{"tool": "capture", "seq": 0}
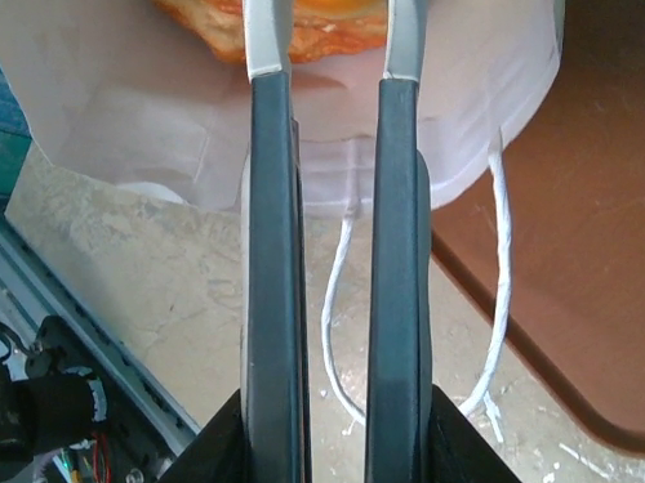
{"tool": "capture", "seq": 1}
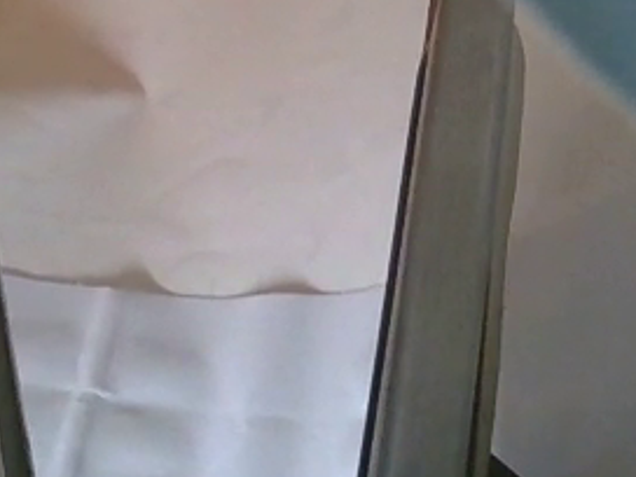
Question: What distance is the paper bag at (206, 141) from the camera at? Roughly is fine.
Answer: approx. 24 centimeters

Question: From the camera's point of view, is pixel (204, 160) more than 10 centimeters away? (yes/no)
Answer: yes

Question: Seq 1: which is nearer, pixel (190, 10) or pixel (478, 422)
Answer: pixel (478, 422)

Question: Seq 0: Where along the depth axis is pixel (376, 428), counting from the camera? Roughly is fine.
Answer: approx. 8 centimeters

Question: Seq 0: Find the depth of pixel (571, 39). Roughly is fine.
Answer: approx. 27 centimeters

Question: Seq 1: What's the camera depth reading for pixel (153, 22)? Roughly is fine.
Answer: approx. 23 centimeters

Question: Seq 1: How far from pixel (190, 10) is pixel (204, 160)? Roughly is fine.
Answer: approx. 4 centimeters

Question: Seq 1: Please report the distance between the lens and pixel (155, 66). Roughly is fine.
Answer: approx. 23 centimeters

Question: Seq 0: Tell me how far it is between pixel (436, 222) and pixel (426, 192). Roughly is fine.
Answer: approx. 22 centimeters

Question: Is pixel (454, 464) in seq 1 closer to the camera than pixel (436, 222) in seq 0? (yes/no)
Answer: yes

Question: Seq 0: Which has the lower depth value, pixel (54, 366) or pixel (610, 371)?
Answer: pixel (610, 371)

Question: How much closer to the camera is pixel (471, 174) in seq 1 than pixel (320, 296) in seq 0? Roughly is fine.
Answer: 26 centimeters

